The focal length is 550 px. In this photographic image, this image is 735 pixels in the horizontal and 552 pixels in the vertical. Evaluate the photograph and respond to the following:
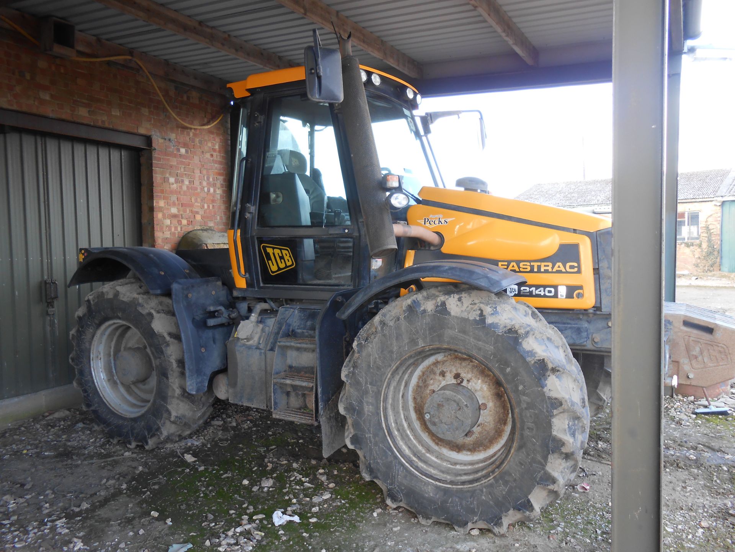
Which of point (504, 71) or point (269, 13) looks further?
point (504, 71)

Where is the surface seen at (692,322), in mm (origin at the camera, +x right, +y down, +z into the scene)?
(1922, 275, 3246)

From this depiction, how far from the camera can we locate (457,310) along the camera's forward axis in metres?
2.91

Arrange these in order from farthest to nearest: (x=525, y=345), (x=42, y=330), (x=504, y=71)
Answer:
1. (x=504, y=71)
2. (x=42, y=330)
3. (x=525, y=345)

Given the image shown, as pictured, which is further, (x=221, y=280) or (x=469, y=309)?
(x=221, y=280)

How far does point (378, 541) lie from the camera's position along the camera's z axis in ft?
9.57

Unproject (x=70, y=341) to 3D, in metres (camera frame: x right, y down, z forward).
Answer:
(-3.05, 0.67, 5.64)

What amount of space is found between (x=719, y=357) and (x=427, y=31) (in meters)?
4.50

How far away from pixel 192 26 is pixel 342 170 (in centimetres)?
303

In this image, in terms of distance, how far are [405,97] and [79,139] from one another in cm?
373

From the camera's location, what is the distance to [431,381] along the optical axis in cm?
317

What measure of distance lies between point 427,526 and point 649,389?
1576 mm

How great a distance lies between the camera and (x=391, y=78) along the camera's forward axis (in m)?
3.80

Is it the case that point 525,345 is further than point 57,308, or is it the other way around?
point 57,308

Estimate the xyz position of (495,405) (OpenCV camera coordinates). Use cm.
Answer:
(70, 70, 298)

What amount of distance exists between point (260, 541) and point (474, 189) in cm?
241

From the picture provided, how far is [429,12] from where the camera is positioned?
5555 mm

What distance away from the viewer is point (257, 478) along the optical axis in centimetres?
373

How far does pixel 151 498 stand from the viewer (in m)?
3.49

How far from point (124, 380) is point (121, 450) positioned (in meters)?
0.54

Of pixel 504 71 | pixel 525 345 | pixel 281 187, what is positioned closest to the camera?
pixel 525 345

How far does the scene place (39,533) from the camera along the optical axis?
122 inches

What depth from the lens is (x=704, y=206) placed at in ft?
81.9
